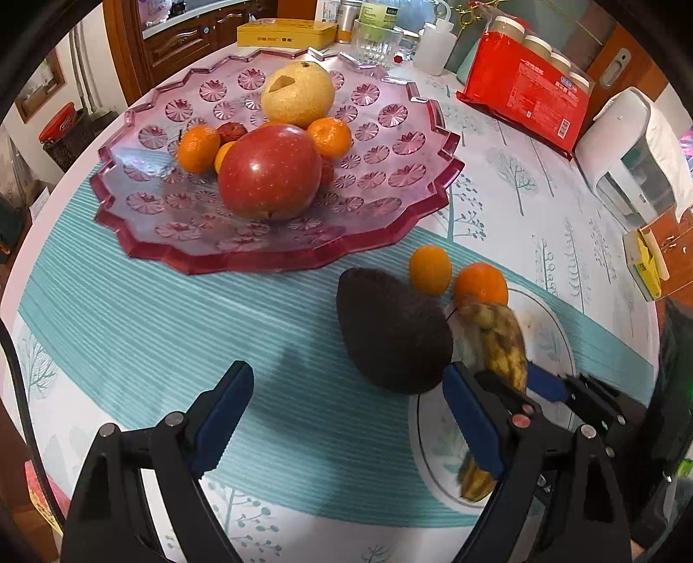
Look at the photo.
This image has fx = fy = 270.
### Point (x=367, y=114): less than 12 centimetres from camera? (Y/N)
N.

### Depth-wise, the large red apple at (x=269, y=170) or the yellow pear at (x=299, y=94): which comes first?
Pretty sure it's the large red apple.

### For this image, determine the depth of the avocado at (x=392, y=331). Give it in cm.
12.3 centimetres.

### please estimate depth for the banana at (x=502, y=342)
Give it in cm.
The depth is 13.8 centimetres.

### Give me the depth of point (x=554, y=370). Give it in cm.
Estimated at 19.2 centimetres.

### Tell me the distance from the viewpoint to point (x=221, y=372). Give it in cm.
About 15.1 centimetres from the camera.

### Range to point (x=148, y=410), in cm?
Roughly 13.1 centimetres from the viewpoint.

